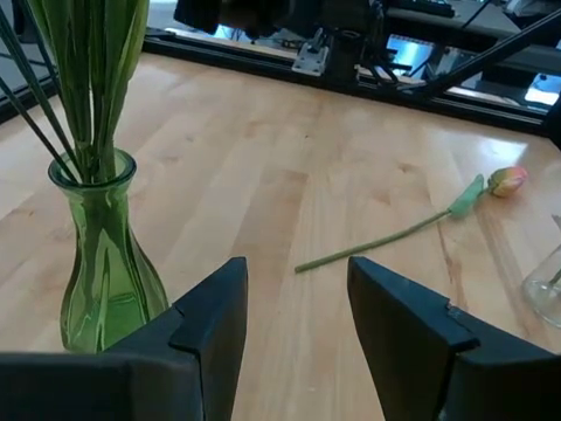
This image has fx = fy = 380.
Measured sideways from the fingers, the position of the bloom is 27.6 cm right.
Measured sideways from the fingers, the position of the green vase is 8.9 cm left.
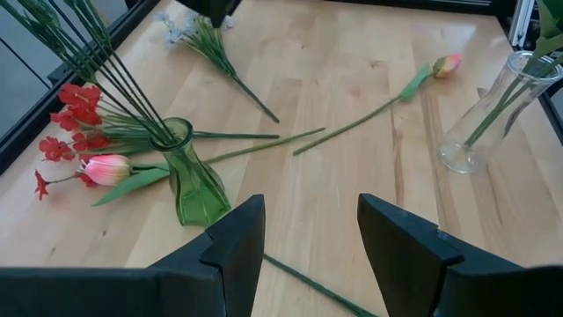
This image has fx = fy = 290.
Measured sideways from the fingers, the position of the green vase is 9.8 cm left.
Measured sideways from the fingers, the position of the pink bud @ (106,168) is 21.2 cm left.
